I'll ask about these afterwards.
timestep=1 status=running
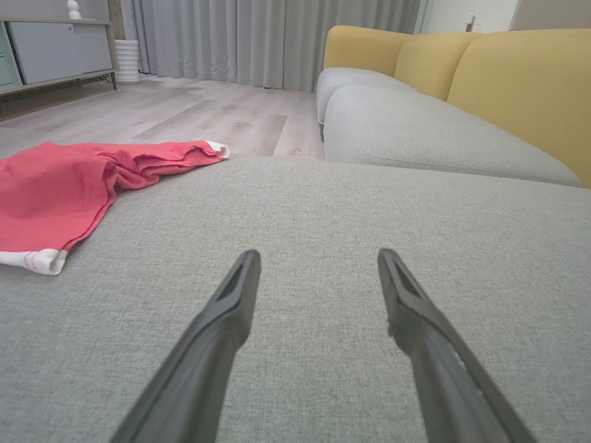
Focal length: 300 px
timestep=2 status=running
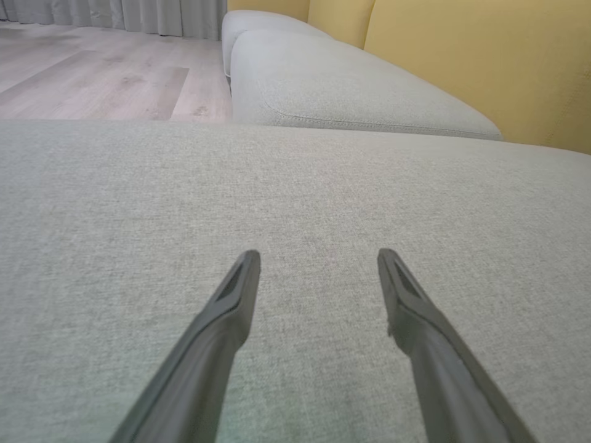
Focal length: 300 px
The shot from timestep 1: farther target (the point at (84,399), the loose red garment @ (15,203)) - The loose red garment @ (15,203).
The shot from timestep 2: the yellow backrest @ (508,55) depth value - 0.682 m.
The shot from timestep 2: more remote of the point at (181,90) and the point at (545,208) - The point at (181,90).
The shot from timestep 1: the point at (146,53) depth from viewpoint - 3.492 m.
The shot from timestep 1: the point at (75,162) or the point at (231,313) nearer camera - The point at (231,313).
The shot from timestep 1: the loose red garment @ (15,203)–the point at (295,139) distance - 1.672 m.
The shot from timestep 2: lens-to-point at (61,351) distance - 0.113 m.
